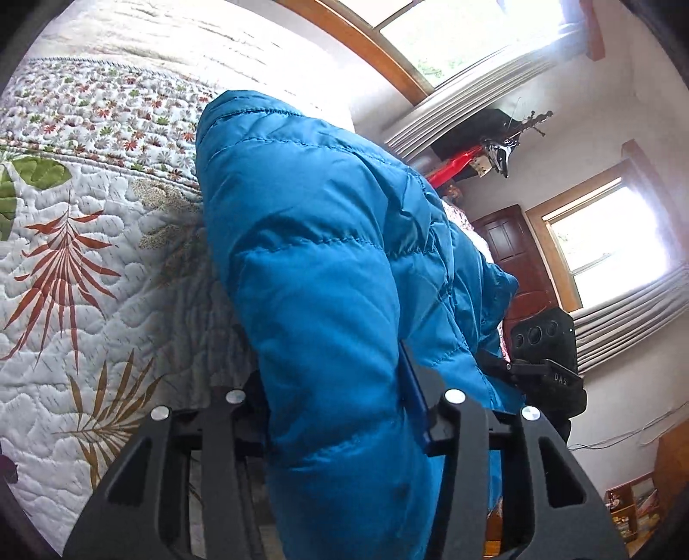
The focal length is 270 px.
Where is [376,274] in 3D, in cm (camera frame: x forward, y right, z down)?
(10.0, 1.1, -0.3)

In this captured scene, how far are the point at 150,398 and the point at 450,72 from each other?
85.98 inches

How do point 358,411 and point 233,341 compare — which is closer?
point 358,411

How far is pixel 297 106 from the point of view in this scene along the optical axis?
0.352 m

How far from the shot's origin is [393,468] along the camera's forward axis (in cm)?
7.3

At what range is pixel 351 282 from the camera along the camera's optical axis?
91 millimetres

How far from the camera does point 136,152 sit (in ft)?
0.475

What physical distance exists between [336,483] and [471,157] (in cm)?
216.3

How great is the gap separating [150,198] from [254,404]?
169 mm

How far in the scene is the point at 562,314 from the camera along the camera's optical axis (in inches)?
7.43

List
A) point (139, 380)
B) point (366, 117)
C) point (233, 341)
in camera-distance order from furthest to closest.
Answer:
point (366, 117) → point (233, 341) → point (139, 380)

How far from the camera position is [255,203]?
0.091m

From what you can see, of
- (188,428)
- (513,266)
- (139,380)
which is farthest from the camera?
(513,266)

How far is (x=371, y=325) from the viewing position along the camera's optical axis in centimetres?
8.9

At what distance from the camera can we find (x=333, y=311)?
84mm

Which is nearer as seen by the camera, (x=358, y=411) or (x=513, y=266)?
(x=358, y=411)

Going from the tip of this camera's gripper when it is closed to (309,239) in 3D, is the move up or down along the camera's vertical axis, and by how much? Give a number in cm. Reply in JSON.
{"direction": "up", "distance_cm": 5.0}

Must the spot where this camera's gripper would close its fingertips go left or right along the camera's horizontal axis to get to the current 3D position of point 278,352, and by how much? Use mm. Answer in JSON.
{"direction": "left", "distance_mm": 20}

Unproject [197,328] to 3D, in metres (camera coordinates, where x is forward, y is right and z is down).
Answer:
(0.148, -0.095, 0.029)

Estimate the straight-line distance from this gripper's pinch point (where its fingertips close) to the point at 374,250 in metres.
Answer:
0.055

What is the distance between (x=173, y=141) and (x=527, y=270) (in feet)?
8.259

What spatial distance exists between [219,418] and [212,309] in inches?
4.51

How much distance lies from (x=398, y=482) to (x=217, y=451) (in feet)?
0.201

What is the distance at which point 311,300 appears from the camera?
8.3 centimetres

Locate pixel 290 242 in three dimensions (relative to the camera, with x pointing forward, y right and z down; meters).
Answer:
(0.090, -0.019, -0.014)

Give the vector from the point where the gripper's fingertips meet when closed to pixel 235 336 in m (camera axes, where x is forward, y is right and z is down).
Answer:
(0.035, -0.074, 0.002)

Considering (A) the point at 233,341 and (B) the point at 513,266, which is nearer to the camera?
(A) the point at 233,341
